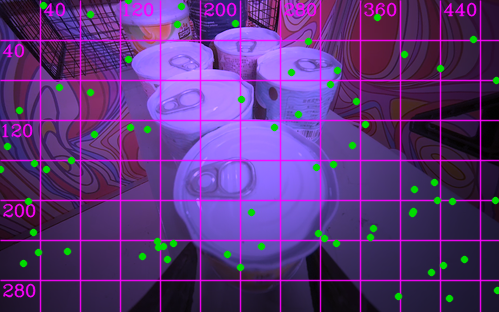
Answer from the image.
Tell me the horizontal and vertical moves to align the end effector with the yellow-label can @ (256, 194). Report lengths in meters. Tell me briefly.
0.003 metres right and 0.037 metres up in the gripper frame.

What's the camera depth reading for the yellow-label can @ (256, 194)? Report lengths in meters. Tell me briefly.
It's roughly 0.078 metres from the lens.

